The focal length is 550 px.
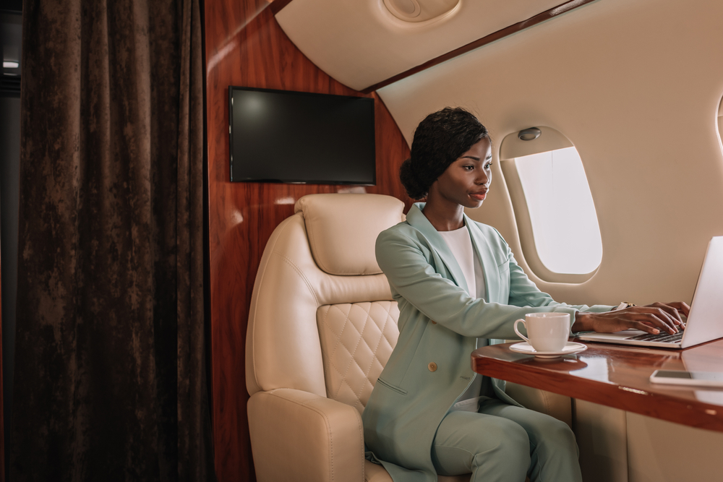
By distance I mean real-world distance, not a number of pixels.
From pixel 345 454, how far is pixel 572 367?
64 cm

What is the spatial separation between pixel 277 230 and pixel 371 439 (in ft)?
2.68

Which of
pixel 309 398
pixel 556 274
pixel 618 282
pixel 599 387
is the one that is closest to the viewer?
pixel 599 387

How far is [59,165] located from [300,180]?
874 millimetres

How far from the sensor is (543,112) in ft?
6.42

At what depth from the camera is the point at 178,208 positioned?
2096mm

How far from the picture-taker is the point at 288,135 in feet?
7.32

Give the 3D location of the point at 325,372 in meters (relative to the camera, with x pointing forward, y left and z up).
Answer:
(1.90, 0.12, -0.46)

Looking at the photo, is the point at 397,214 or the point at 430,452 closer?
the point at 430,452

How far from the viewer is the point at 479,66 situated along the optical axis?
2025 mm

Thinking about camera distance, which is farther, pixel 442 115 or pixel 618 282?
pixel 618 282

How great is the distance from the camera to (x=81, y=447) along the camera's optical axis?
1.95 meters

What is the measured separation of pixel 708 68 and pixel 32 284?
7.22 feet

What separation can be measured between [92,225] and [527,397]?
1.63 meters

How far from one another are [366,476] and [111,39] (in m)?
1.80

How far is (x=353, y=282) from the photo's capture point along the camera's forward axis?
2018 mm

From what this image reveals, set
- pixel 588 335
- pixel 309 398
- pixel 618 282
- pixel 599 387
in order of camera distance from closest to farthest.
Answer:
pixel 599 387 → pixel 588 335 → pixel 309 398 → pixel 618 282

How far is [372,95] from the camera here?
2482mm

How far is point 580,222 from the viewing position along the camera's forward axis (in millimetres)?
2268

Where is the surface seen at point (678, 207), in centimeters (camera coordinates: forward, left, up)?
(168, -97, 10)

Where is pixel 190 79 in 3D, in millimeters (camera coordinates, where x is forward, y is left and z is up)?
(2107, 656, 622)

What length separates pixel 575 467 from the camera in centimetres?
133

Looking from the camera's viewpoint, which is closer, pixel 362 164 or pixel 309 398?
pixel 309 398
